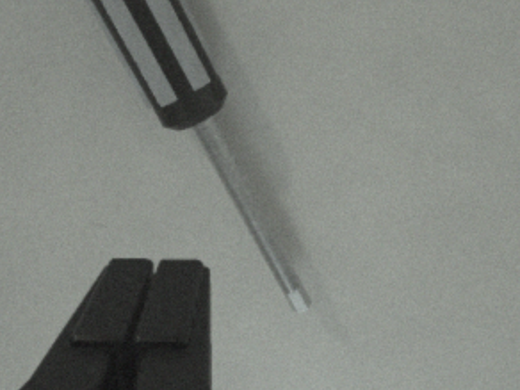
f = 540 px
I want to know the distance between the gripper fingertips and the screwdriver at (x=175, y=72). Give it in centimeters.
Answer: 8.8
